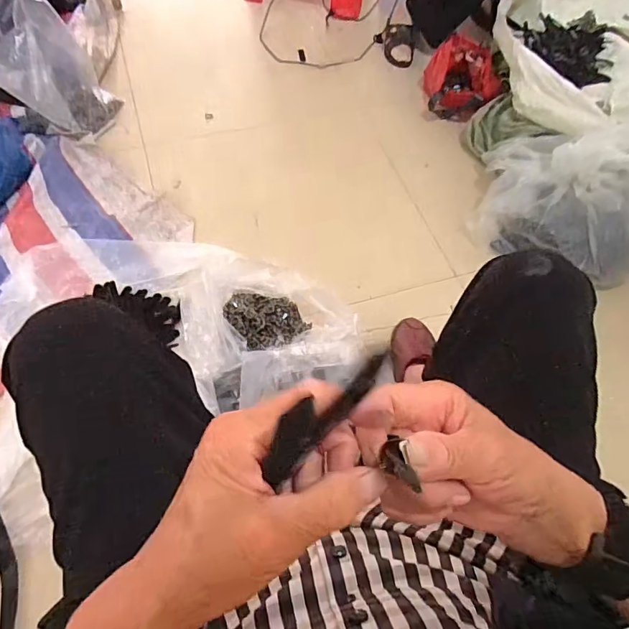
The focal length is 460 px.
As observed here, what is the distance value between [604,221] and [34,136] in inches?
54.39

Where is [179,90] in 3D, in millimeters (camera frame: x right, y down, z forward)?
(-391, -647, 1341)

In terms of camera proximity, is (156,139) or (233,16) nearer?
(156,139)

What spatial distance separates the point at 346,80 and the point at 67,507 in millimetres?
1375

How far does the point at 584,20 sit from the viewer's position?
4.458 feet

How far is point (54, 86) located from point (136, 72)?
29.4cm

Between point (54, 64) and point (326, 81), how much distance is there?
28.65 inches

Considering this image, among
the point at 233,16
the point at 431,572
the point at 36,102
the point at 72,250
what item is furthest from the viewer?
the point at 233,16

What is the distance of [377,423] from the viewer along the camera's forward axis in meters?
0.217

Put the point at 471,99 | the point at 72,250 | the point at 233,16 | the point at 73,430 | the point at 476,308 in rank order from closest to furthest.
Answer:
the point at 73,430 < the point at 476,308 < the point at 72,250 < the point at 471,99 < the point at 233,16

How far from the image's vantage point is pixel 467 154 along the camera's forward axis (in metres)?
1.257

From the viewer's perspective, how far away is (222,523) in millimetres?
187

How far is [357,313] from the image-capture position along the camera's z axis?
99.3 centimetres

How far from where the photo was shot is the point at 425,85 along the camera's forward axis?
1.399m

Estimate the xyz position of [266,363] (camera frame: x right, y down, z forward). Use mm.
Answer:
(-79, 80, 757)

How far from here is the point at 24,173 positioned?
1091mm

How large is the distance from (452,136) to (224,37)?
813mm

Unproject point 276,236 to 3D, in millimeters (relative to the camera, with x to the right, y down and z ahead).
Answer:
(-90, -186, 1110)

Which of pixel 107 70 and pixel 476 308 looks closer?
pixel 476 308

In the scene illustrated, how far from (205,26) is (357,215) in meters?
0.965

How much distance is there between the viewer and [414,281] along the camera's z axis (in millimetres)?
1049

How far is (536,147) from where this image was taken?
1087 mm

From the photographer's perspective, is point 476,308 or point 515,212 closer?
point 476,308
